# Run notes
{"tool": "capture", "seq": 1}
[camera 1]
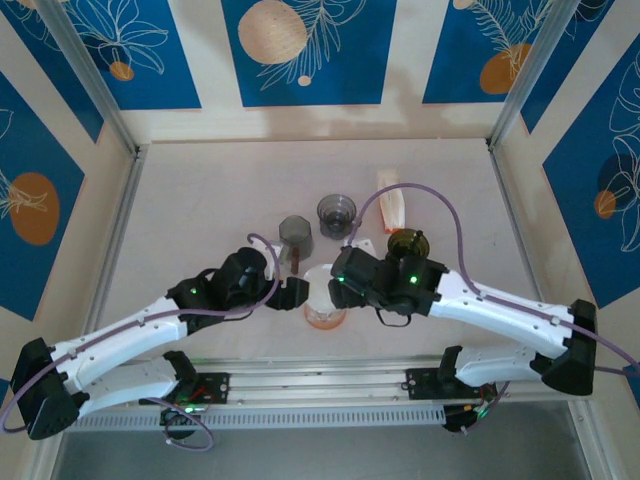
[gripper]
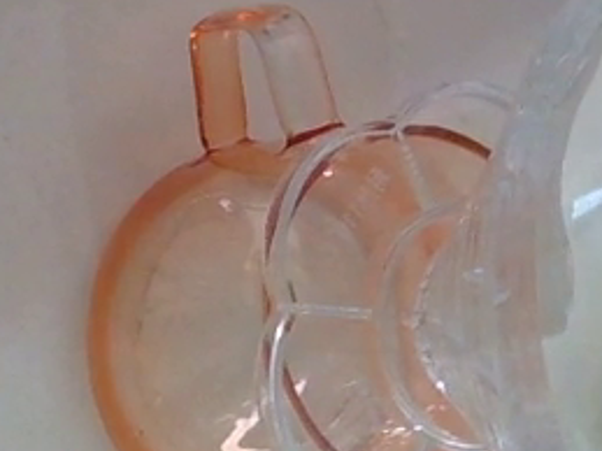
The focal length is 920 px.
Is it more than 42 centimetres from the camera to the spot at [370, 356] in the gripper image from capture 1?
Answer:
nope
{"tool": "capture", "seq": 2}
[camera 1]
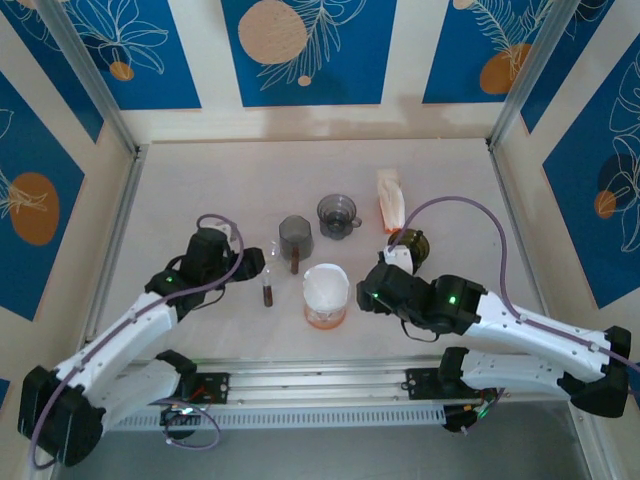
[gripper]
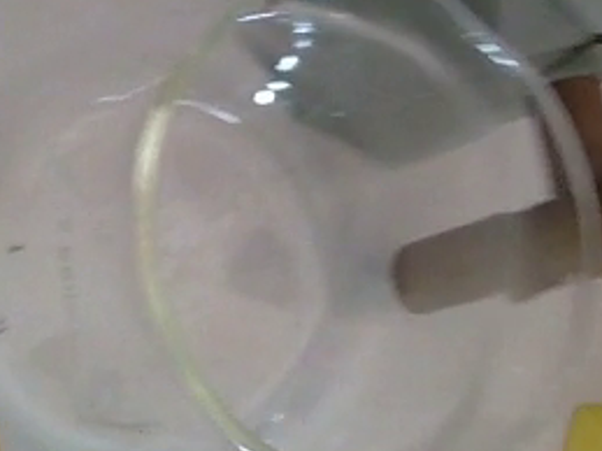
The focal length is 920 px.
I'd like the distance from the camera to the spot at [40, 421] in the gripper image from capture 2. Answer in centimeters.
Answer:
21.2 centimetres
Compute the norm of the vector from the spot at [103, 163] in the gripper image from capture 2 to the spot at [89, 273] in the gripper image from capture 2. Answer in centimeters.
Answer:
2.7 centimetres
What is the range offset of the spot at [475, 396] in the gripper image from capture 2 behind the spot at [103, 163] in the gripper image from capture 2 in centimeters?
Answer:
4.1 centimetres
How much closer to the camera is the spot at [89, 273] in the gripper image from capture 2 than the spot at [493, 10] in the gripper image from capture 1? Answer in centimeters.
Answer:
10.5 centimetres
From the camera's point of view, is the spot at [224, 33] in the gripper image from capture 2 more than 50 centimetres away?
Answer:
nope
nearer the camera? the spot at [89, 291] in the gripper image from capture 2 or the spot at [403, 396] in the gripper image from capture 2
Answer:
the spot at [89, 291] in the gripper image from capture 2
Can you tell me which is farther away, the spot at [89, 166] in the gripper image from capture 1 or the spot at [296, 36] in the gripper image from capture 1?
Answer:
the spot at [89, 166] in the gripper image from capture 1
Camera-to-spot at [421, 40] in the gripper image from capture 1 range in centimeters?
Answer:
30.8 centimetres
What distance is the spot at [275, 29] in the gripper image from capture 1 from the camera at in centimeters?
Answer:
20.6 centimetres
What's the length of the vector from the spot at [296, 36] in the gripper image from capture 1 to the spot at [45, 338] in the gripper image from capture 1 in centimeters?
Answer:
10.1 centimetres
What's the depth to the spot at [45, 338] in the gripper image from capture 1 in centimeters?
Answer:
23.6 centimetres
